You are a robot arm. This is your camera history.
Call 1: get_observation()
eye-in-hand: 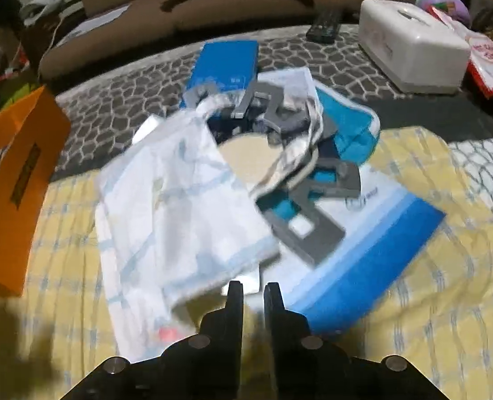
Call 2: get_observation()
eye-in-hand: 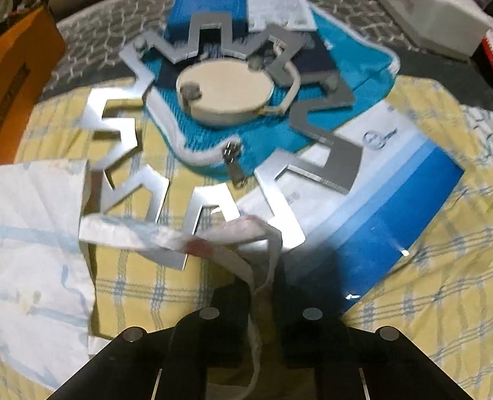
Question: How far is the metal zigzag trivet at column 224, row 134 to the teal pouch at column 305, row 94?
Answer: 3.0 inches

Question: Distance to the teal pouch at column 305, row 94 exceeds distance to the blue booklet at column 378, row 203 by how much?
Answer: 1.3 inches

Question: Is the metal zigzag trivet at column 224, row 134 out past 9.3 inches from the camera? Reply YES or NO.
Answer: NO

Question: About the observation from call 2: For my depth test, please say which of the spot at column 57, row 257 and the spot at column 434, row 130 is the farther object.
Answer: the spot at column 434, row 130

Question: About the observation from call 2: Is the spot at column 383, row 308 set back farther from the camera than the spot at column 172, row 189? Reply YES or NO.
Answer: NO

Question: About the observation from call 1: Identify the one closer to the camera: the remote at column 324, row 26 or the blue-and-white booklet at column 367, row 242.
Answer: the blue-and-white booklet

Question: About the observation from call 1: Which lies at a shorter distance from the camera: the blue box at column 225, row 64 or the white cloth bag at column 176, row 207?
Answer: the white cloth bag

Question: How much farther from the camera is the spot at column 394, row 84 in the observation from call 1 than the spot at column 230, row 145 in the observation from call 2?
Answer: 7.1 inches

